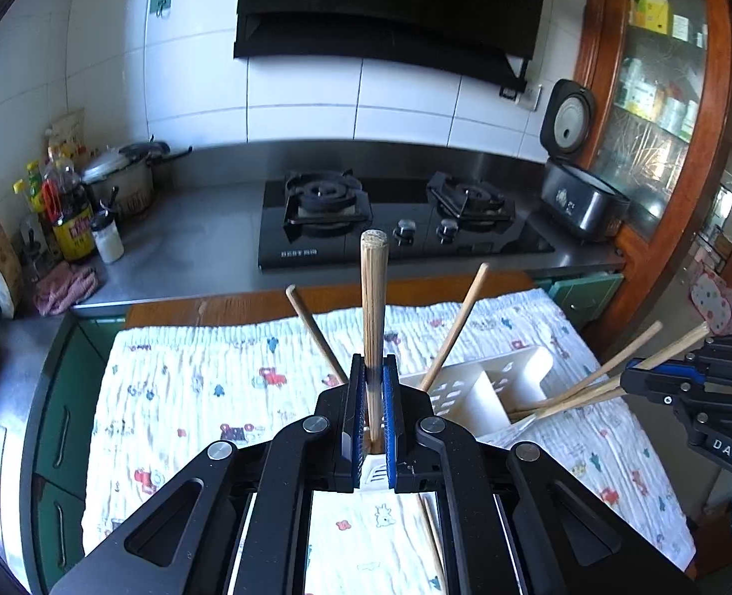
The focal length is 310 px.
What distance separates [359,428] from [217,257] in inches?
22.75

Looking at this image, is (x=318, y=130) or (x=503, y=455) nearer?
(x=503, y=455)

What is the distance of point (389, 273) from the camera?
587 millimetres

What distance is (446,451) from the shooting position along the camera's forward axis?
0.069 meters

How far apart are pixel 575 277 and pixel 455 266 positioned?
0.409 m

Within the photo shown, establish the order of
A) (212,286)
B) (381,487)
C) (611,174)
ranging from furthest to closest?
1. (611,174)
2. (212,286)
3. (381,487)

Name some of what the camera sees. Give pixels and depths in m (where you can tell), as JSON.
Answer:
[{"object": "rice cooker", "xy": [581, 202], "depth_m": 0.740}, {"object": "wooden cabinet", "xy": [666, 102]}, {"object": "pot", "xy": [121, 182]}, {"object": "wooden chopstick", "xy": [374, 292]}, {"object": "black gas hob", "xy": [401, 223], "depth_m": 0.669}]

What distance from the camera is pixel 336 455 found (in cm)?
7.4

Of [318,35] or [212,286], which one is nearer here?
[212,286]

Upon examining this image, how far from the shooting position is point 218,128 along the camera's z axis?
73.5cm

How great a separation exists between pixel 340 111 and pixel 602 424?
38.56 inches

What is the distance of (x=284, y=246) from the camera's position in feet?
1.986

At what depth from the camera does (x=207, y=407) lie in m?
0.328

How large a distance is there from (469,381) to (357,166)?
2.683 ft

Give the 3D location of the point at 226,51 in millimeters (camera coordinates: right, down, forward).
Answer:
(-394, -669, 579)

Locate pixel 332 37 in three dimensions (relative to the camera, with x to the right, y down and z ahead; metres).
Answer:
(-0.094, -0.674, 0.590)

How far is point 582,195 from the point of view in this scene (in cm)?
72.9

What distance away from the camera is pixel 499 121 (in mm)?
904
